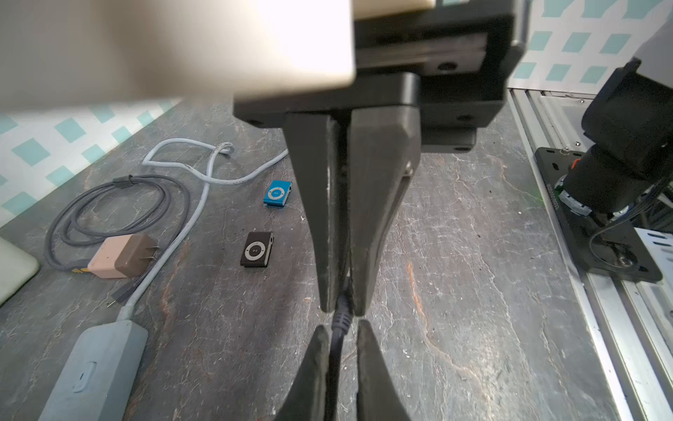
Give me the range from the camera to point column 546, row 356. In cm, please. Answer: Roughly 20.3 centimetres.
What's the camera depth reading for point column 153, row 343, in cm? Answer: Roughly 22.3 centimetres.
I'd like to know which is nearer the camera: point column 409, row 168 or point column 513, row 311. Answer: Point column 409, row 168.
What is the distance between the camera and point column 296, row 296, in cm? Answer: Roughly 24.6 centimetres.
